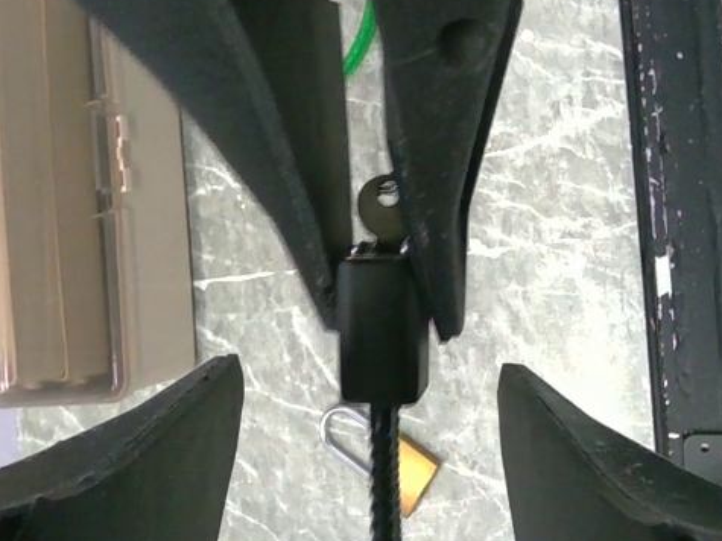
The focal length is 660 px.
Which way must you shift to be aligned with the small brass padlock: left or right? Answer: Right for the small brass padlock.
Is the small brass padlock still farther away than 5 inches along the line the tool tip is pointing? Yes or no? Answer: Yes
